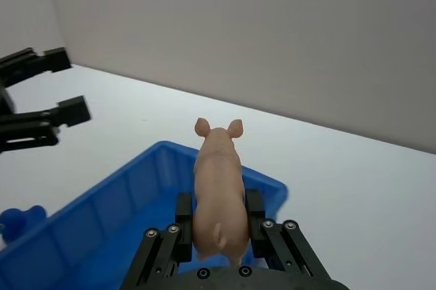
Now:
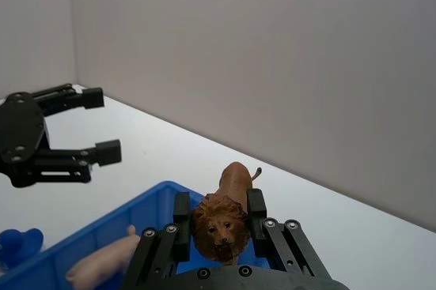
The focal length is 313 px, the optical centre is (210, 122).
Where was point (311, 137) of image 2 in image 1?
[311, 77]
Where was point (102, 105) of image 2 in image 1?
[69, 66]
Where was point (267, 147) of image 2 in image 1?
[267, 96]
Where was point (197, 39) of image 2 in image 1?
out of view
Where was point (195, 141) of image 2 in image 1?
[193, 100]
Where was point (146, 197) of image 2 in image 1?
[141, 160]
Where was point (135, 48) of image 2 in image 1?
[118, 14]
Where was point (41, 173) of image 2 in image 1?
[6, 141]
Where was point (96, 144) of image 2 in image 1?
[59, 103]
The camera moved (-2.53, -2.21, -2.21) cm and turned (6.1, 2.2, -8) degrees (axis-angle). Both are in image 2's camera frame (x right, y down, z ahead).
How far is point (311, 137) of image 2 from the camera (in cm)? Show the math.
In image 1: (311, 77)
Lens distortion: small
Without the rotation = (311, 77) rotated by (-6.1, -2.2, 8) degrees = (300, 124)
Shift in y = 124 - 137 = -13 px
Pixels from centre = 124 - 122 = 2 px
Depth = (focal length × move down - pixels from centre × move ahead) / shift = (313 × (-2.21) - 2 × (-2.21)) / (-13) = (-691.73 - (-4.42)) / (-13) = -687.31 / (-13) = 52.9 cm
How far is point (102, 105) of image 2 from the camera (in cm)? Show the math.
In image 1: (69, 66)
Lens distortion: small
Without the rotation = (69, 66) rotated by (-6.1, -2.2, 8) degrees = (64, 79)
Shift in x = 64 - 102 = -38 px
Pixels from centre = 64 - 210 = -146 px
Depth = (focal length × move right - pixels from centre × move ahead) / shift = (313 × (-2.53) - (-146) × (-2.21)) / (-38) = (-791.89 - 322.66) / (-38) = -1114.55 / (-38) = 29.3 cm
